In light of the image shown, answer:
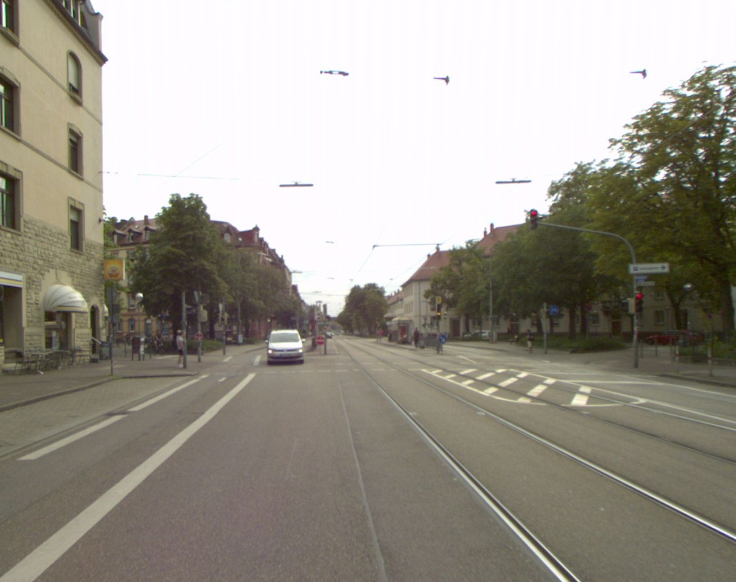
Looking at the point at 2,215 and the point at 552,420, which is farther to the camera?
the point at 2,215

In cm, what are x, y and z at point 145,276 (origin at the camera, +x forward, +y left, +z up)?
(4700, 2130, 133)

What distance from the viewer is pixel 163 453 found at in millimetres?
7165

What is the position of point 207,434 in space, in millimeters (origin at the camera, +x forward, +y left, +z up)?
(8513, 2817, -2471)

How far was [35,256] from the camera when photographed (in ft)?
61.0

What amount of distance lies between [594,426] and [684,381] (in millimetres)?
11198

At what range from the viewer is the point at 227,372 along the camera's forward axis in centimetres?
2151

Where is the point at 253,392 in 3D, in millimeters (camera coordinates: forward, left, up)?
(14487, 3401, -2923)

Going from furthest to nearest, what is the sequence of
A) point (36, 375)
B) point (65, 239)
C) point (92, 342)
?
point (92, 342) → point (65, 239) → point (36, 375)

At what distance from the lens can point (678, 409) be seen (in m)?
11.4

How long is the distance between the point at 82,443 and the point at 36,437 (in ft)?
3.53

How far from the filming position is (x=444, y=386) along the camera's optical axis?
15.0 meters

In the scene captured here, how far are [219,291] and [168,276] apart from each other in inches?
175

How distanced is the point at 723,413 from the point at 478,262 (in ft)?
204

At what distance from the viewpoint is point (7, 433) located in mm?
8399

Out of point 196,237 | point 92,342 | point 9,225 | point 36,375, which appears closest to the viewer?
point 36,375

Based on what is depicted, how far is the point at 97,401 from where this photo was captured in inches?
498

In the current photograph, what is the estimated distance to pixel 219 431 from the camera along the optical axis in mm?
8767

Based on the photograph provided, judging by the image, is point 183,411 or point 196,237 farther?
point 196,237

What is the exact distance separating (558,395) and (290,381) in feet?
27.7

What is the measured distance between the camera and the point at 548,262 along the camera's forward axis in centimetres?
4115

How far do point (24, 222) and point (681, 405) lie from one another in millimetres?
20839

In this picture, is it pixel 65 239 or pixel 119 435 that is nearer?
pixel 119 435
